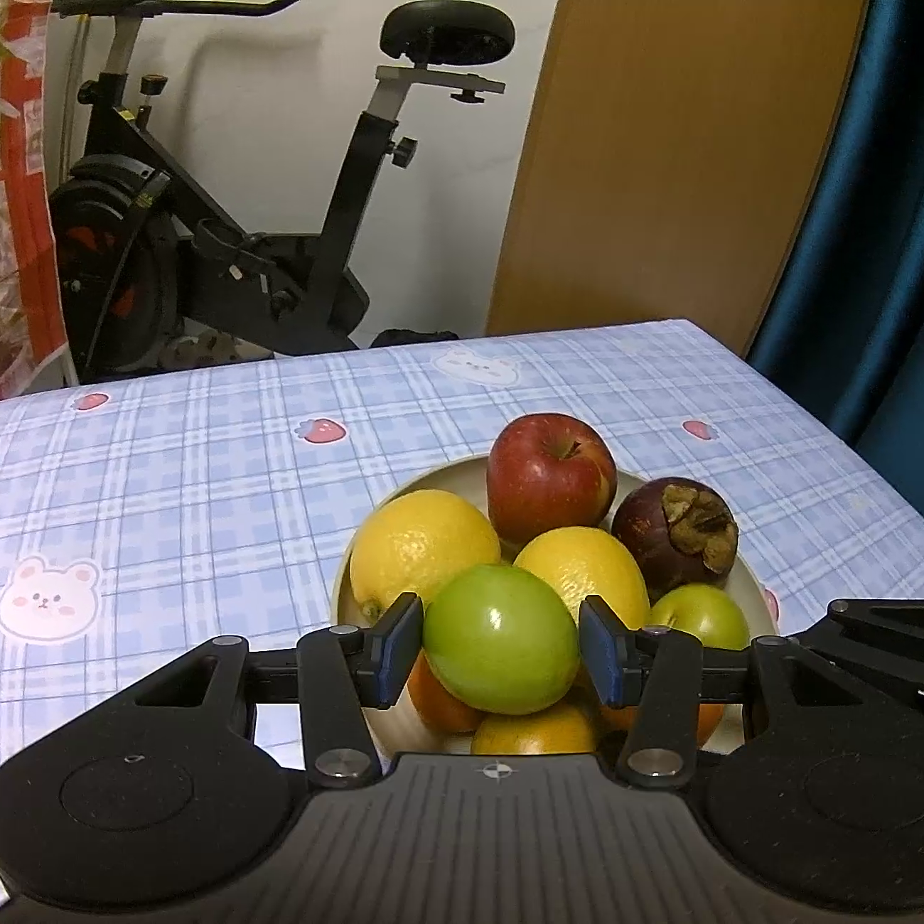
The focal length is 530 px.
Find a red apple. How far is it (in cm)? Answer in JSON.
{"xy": [549, 478], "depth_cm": 21.9}
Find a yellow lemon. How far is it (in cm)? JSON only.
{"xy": [423, 548], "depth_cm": 18.2}
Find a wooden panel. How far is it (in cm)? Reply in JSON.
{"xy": [672, 164], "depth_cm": 45.3}
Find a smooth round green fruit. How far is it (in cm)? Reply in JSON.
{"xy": [502, 640], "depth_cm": 13.3}
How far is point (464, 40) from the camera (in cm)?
56.1
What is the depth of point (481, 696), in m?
0.14
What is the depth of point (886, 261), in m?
0.43
